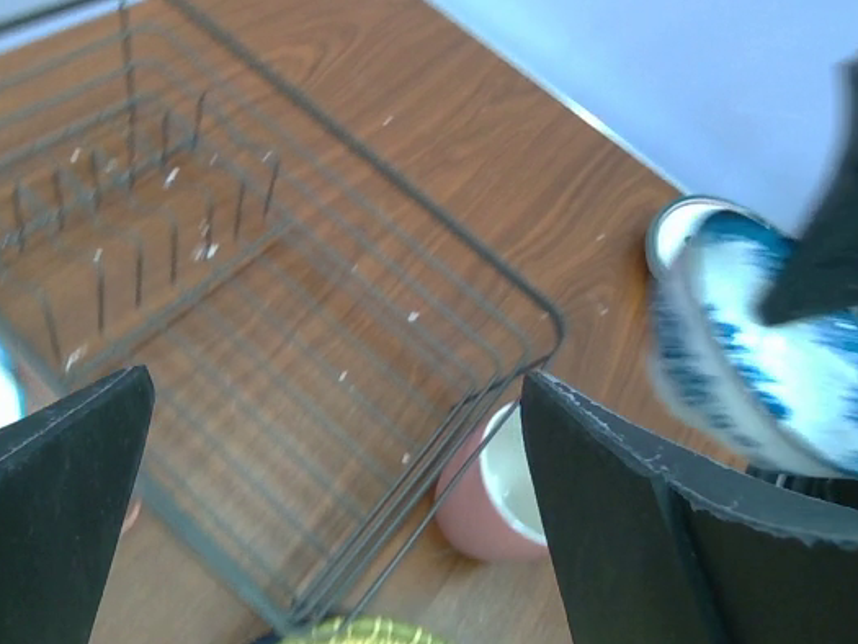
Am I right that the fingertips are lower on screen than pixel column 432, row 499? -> no
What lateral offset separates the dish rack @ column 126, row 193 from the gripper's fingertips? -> left by 181 mm
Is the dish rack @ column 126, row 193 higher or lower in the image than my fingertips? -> higher
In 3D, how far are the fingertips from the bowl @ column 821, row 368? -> 245 mm
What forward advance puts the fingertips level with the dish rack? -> 305 mm
